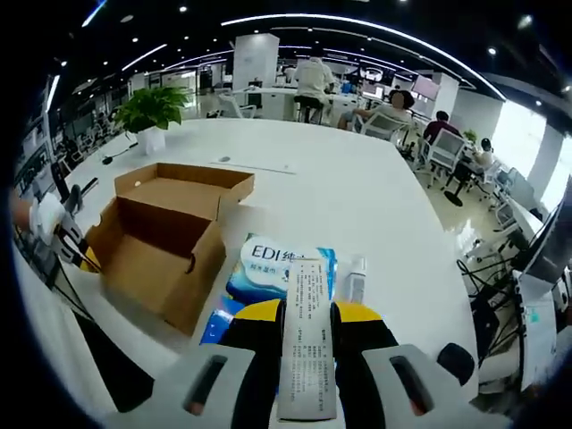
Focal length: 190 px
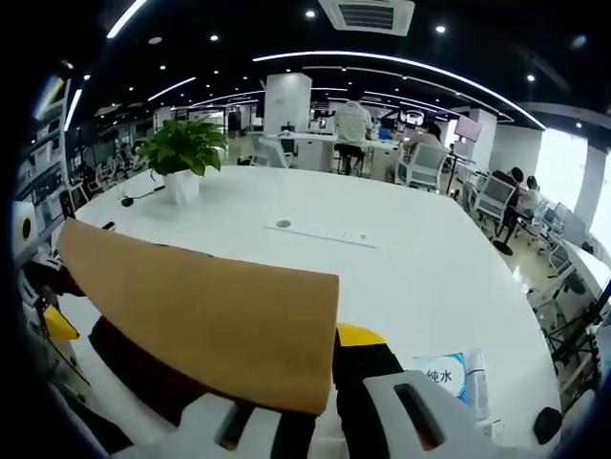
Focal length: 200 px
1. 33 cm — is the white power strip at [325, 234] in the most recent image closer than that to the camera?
No
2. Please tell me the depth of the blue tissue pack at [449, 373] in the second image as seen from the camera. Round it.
15 cm
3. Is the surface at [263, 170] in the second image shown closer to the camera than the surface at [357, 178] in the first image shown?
No
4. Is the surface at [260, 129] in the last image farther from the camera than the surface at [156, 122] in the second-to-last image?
Yes
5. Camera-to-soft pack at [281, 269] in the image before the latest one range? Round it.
23 cm
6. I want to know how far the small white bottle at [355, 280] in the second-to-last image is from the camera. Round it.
27 cm
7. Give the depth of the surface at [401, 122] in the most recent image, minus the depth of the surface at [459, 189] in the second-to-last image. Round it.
55 cm
